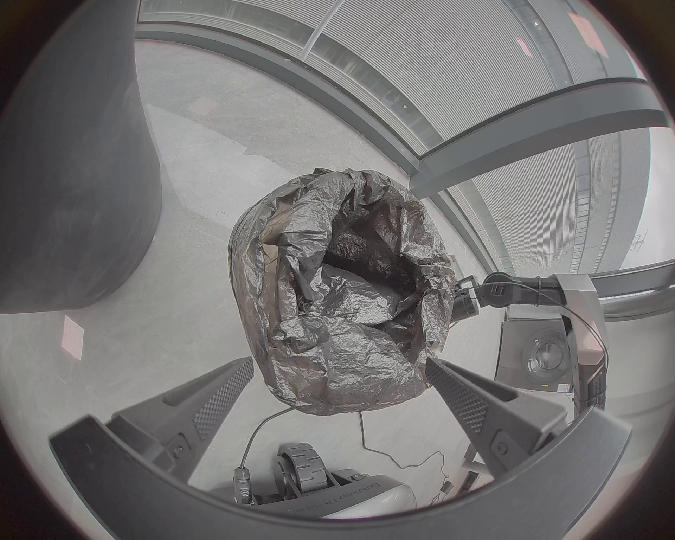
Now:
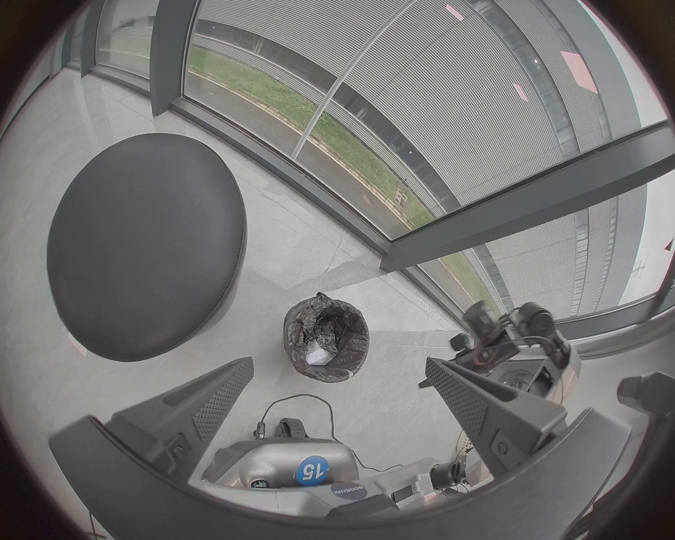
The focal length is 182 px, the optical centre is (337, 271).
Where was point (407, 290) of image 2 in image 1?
[436, 225]
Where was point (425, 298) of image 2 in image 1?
[454, 238]
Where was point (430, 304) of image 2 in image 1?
[459, 247]
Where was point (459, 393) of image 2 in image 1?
on the gripper
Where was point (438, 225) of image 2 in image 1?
[478, 128]
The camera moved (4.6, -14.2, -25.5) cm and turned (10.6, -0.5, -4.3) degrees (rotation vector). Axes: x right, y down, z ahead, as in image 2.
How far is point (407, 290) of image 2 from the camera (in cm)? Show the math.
Same point in image 1: (436, 225)
Lens distortion: too large to triangulate
Estimated depth ≈ 98.1 cm
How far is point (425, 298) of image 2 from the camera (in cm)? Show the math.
Same point in image 1: (454, 238)
Lens distortion: too large to triangulate
Estimated depth ≈ 108.6 cm
